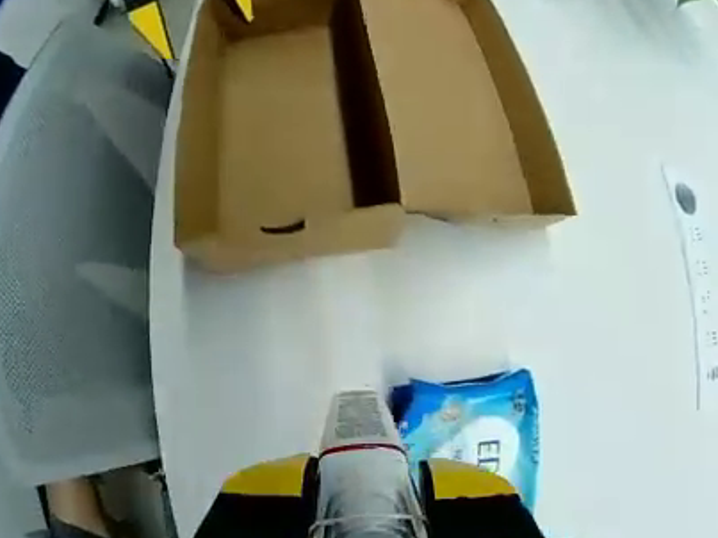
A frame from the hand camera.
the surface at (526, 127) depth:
12.2 in.
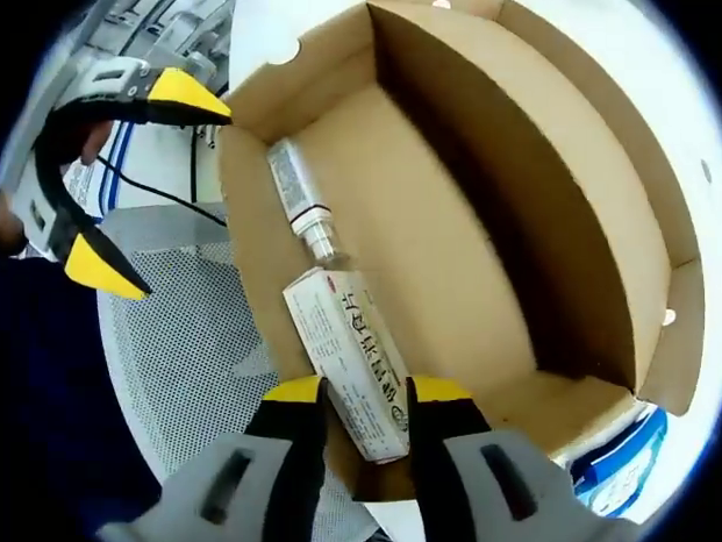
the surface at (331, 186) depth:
7.7 in.
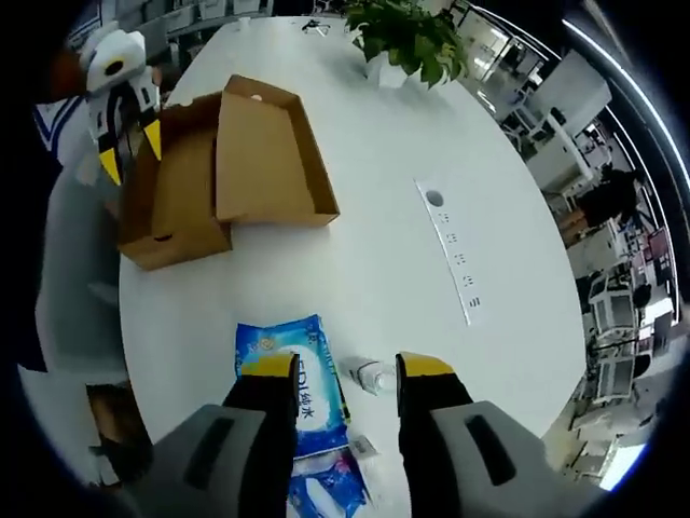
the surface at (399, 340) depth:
12.1 in.
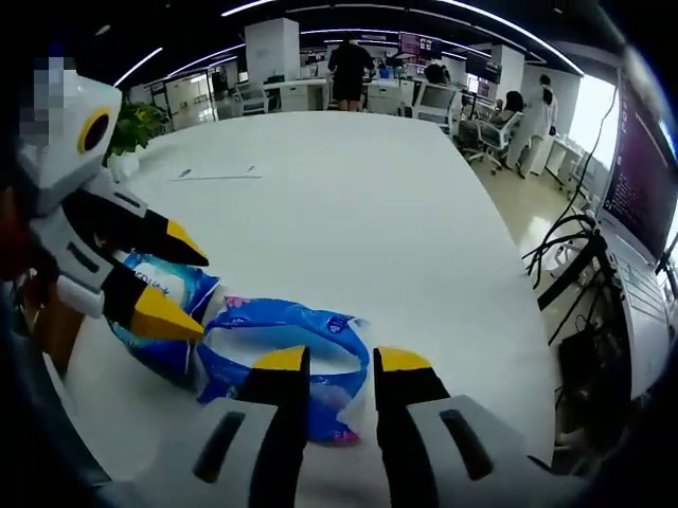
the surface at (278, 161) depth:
17.3 in.
